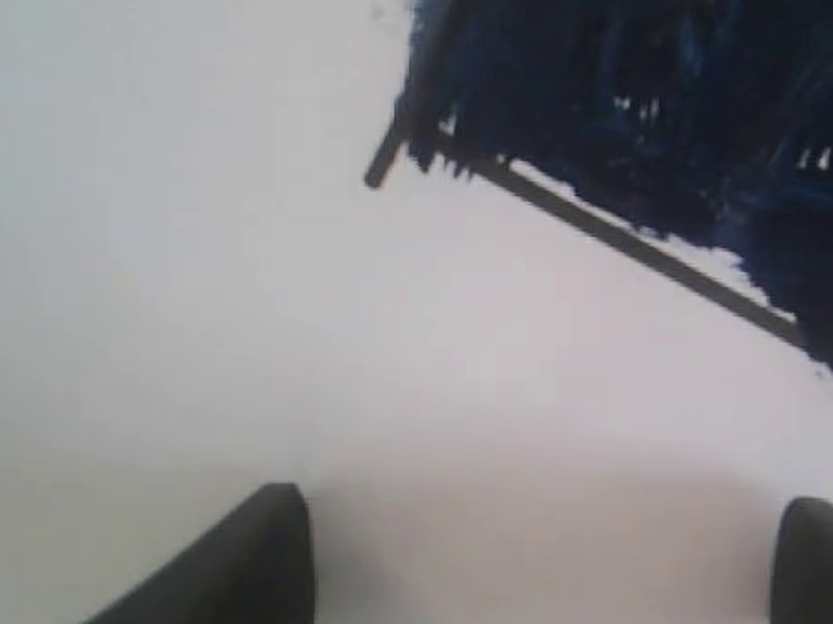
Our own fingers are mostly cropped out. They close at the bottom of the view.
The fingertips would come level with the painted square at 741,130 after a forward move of 2.4 cm.
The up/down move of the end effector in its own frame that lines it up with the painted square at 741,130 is 5.9 cm up.
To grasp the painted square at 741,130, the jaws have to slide right.
